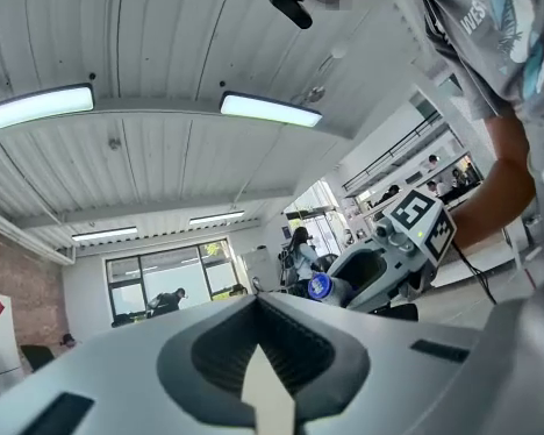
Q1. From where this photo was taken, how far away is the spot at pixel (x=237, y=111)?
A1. around 4.6 feet

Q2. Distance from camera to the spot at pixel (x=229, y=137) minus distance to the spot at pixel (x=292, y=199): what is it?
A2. around -8.8 feet

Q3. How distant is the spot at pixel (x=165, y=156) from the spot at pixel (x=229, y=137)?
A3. around 3.0 feet

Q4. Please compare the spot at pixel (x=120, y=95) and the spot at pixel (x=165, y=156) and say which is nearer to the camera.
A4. the spot at pixel (x=120, y=95)

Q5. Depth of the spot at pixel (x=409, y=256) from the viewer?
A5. around 0.6 feet

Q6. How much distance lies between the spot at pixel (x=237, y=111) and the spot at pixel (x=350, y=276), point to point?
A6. around 5.3 feet

